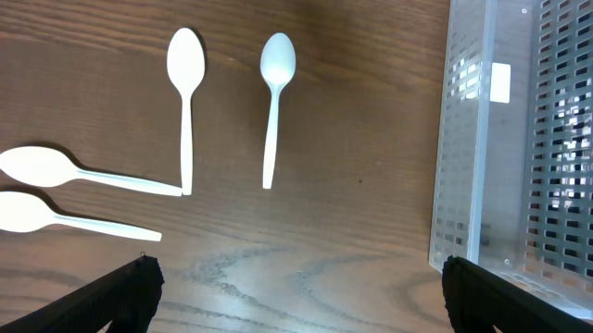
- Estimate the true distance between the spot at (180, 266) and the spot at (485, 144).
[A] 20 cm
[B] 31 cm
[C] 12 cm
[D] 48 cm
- [B] 31 cm
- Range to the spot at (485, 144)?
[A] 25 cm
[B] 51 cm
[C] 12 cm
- [A] 25 cm
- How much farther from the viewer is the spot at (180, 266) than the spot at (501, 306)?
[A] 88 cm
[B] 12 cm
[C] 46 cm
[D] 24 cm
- [D] 24 cm
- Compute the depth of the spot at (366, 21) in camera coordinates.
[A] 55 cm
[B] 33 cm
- [B] 33 cm
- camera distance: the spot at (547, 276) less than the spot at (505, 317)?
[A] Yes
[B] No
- [B] No
